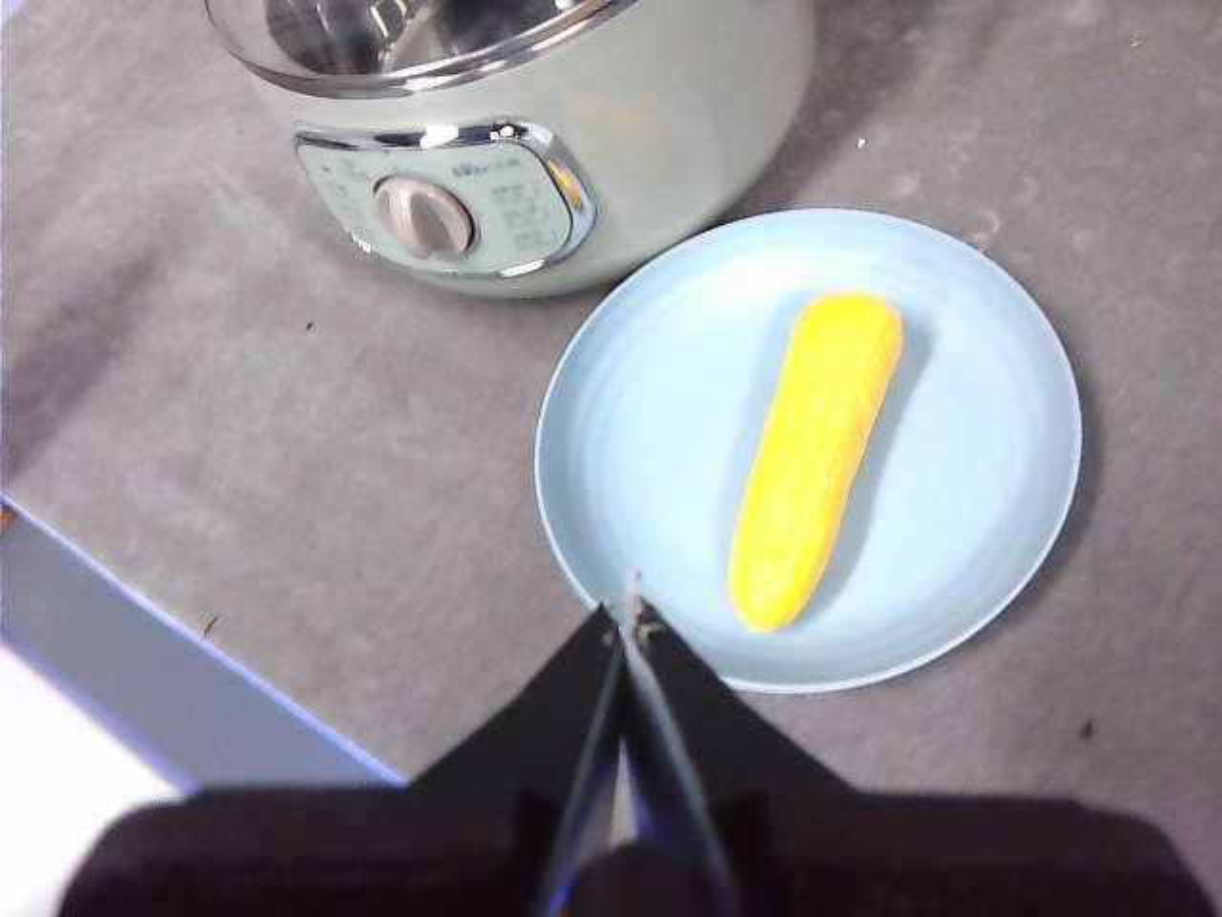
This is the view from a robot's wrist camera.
Q: Determine if the corn sits right or left of the lid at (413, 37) in the picture.
A: Right
Q: Does the corn come in narrower than 2 centimeters? Yes or no?
A: No
Q: Considering the location of the corn at (846, 339), what displacement along the camera's left/right, up/down and forward/back would the light-blue plate at (655, 405) need to reach it? Round it.
A: Right: 7 centimeters, up: 2 centimeters, back: 5 centimeters
Q: Image-space vertical direction needed to move the lid onto the corn: up or down?
A: Down
